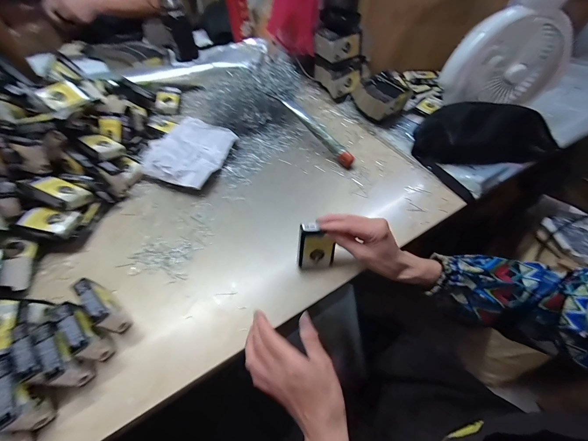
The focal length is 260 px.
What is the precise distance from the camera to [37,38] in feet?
5.12

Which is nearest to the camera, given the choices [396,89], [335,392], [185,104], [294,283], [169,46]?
[335,392]

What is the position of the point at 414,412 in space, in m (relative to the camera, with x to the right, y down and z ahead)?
(0.207, 0.330, 0.446)

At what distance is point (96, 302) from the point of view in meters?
0.33

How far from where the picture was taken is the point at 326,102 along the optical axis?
67.9 cm

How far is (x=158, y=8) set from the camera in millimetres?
764

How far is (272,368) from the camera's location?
0.29m

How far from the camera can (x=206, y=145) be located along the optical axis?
557 millimetres

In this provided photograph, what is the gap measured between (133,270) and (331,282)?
1.030ft

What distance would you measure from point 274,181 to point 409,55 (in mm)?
696

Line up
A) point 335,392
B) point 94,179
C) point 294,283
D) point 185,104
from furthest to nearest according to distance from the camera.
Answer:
point 185,104
point 94,179
point 294,283
point 335,392

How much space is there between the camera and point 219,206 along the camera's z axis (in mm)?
494

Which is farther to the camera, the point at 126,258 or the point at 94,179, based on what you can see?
the point at 94,179

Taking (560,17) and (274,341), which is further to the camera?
(560,17)

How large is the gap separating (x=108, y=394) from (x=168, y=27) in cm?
96.1

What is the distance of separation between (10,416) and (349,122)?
0.73 m

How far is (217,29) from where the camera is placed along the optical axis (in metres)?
1.15

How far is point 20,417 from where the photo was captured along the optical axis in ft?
0.87

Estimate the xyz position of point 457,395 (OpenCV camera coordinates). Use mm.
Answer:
(283, 303, 450)

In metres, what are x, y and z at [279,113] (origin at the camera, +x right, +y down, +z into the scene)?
(-0.035, -0.246, 0.599)

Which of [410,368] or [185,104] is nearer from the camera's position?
[410,368]

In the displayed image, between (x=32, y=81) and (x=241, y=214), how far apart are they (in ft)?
1.80

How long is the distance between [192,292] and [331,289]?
212 millimetres
